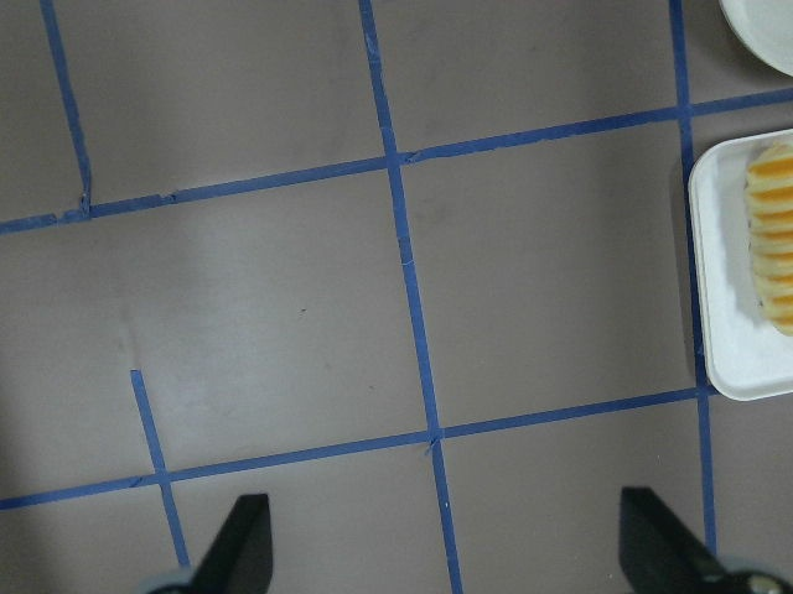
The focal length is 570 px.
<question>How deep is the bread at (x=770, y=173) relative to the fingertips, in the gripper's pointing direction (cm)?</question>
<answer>29.2 cm</answer>
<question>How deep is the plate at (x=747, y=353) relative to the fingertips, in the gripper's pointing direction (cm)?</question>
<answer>33.4 cm</answer>
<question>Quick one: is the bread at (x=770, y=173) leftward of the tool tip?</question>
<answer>no</answer>
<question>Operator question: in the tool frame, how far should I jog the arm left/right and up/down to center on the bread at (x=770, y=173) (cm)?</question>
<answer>right 27.3 cm / up 12.7 cm</answer>
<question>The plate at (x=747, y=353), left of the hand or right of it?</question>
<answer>right</answer>
